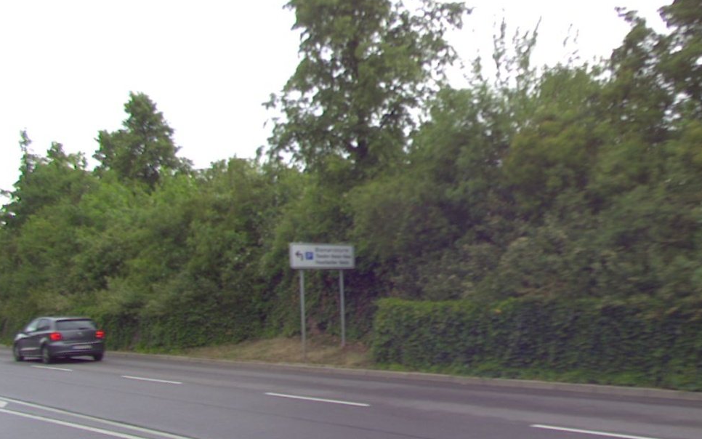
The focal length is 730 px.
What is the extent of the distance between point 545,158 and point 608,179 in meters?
1.58

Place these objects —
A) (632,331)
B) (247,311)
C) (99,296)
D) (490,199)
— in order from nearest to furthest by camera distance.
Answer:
(632,331) → (490,199) → (247,311) → (99,296)

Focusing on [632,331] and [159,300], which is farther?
[159,300]

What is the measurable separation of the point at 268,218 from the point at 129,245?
703cm

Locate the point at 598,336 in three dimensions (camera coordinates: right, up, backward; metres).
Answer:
(4.37, -1.97, -12.25)

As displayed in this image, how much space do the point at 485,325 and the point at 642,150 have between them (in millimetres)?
4734

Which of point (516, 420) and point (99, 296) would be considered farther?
point (99, 296)

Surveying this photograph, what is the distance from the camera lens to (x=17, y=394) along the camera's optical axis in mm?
15162

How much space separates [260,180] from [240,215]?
2.10 metres

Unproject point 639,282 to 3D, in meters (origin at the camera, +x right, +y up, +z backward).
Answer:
(5.03, -1.03, -12.07)

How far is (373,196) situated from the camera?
707 inches

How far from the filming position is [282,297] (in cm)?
2293

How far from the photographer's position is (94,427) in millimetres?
10242

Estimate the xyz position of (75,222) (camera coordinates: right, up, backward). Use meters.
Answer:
(-12.51, -0.28, -35.71)

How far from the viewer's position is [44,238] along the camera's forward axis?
36.4 m

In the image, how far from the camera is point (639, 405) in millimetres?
10241

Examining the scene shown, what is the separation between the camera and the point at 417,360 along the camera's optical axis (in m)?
15.6

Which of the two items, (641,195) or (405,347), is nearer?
(641,195)

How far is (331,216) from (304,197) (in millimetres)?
5366

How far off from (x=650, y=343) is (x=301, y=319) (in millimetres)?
12380

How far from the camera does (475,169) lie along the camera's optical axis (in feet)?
54.7

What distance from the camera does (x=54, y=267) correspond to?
3484 cm

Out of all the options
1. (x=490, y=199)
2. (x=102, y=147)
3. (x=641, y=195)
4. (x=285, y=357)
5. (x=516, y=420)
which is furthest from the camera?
(x=102, y=147)
